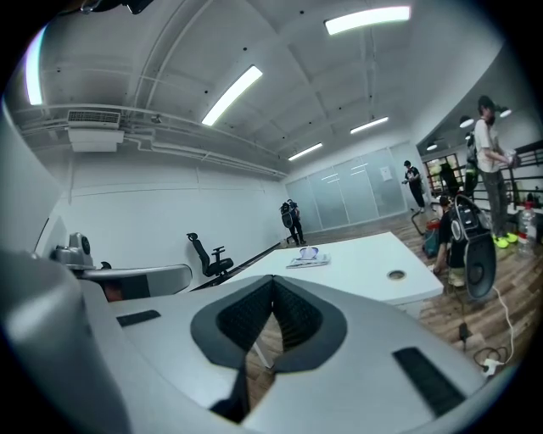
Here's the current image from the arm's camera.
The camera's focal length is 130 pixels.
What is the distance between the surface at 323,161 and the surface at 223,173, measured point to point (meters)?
3.611 meters
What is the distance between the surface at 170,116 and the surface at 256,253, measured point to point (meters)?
3.616 meters
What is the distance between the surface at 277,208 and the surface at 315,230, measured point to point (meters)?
1.758 meters
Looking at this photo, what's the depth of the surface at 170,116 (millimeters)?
1384 millimeters
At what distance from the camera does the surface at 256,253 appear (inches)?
139.7 inches
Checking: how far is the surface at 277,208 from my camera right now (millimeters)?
4898 millimeters
